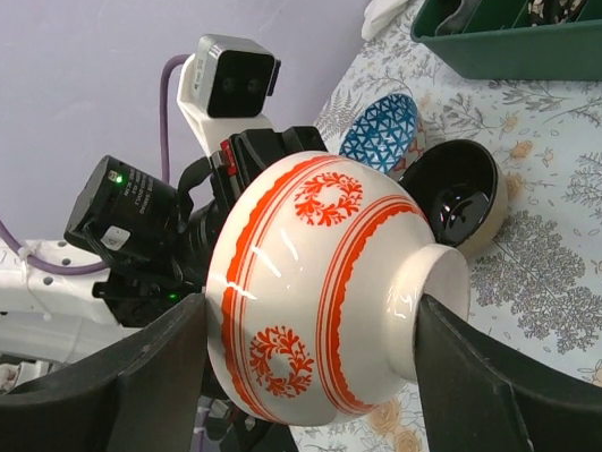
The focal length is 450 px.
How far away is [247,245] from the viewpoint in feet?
0.448

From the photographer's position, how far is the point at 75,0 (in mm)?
622

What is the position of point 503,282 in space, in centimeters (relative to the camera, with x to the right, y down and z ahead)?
(17.1, 4.8, 36.6)

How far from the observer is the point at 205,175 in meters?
0.270

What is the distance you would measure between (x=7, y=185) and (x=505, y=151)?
27.38 inches

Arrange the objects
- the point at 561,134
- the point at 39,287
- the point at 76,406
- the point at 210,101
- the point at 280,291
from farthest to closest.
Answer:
the point at 561,134
the point at 39,287
the point at 210,101
the point at 280,291
the point at 76,406

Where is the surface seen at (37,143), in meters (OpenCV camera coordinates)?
(-0.392, -0.123, 0.680)

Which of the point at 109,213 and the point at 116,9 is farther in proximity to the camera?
the point at 116,9

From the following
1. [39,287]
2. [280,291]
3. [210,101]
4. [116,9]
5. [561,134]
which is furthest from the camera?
[116,9]

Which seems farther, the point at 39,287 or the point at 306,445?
the point at 306,445

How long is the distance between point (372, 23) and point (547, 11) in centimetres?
34.8

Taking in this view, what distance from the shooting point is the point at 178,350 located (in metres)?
0.106

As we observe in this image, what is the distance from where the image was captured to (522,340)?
33.4 cm

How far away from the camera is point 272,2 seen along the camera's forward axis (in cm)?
70.4

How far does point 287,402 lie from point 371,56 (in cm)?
65.5

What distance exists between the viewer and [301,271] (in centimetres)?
12.7

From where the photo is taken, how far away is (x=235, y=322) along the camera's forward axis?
13.3 centimetres

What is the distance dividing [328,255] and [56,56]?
0.667 meters

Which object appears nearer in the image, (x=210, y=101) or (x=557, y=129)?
(x=210, y=101)

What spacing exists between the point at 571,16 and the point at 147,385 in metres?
0.431

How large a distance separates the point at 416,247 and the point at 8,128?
27.84 inches

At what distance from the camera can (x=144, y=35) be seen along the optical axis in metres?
0.666

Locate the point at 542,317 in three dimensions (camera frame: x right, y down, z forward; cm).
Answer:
(18.5, 7.0, 32.9)
